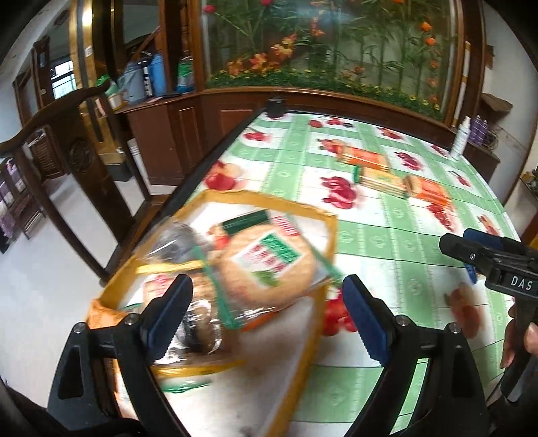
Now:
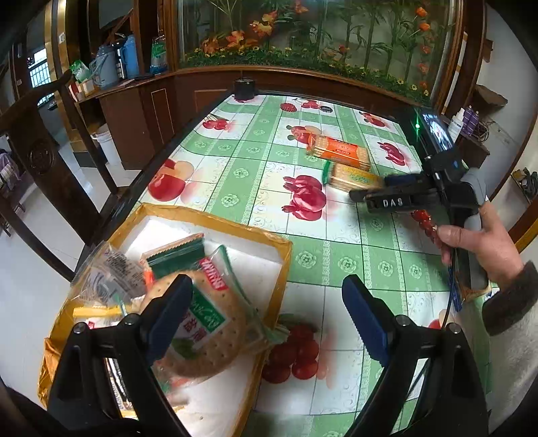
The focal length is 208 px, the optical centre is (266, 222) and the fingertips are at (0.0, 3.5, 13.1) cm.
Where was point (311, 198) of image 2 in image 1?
[344, 193]
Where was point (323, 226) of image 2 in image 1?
[356, 213]
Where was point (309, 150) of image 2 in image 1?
[338, 157]
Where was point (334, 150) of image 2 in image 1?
[359, 157]
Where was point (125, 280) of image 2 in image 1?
[197, 242]
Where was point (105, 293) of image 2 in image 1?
[177, 251]
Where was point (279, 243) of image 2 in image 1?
[328, 216]
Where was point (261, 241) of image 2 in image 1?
[312, 216]
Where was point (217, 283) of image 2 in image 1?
[291, 231]
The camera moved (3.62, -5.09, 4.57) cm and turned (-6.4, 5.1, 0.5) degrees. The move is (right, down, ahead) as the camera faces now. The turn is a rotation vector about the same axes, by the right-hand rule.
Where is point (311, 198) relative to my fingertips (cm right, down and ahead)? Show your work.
Match in image 1: (344, 193)
Lens distortion: small
Without the rotation = (344, 193) rotated by (6.4, -5.1, -0.5) degrees = (325, 169)
Shift in y = 169 − 198 = -29 px
Pixels from centre = 169 − 222 = -53 px
Depth = (focal length × move down − pixels from centre × move ahead) ÷ shift = (208 × (-5.09) − (-53) × 4.57) ÷ (-29) = (-1058.72 − (-242.21)) ÷ (-29) = -816.51 ÷ (-29) = 28.2 cm
Right of the camera = (x − centre x) × depth ÷ focal length = (311 − 266) × 28.2 ÷ 208 = 6.1 cm
Down from the camera = (y − centre y) × depth ÷ focal length = (198 − 222) × 28.2 ÷ 208 = -3.3 cm
Offset = (right, down, depth) − fingertips = (6.1, -3.3, 28.2) − (0.0, 3.5, 13.1) = (6.1, -6.8, 15.1) cm
Between the fingers? no
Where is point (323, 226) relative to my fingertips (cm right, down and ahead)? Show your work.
Match in image 1: (356, 213)
Lens distortion: small
Without the rotation = (356, 213) rotated by (6.4, -5.1, -0.5) degrees = (335, 190)
Shift in y = 190 − 226 = -36 px
Pixels from centre = 190 − 222 = -32 px
Depth = (focal length × move down − pixels from centre × move ahead) ÷ shift = (208 × (-5.09) − (-32) × 4.57) ÷ (-36) = (-1058.72 − (-146.24)) ÷ (-36) = -912.48 ÷ (-36) = 25.3 cm
Right of the camera ≈ 7.2 cm
Down from the camera ≈ 0.5 cm
Offset = (right, down, depth) − fingertips = (7.2, 0.5, 25.3) − (0.0, 3.5, 13.1) = (7.2, -3.0, 12.2) cm
Between the fingers? no
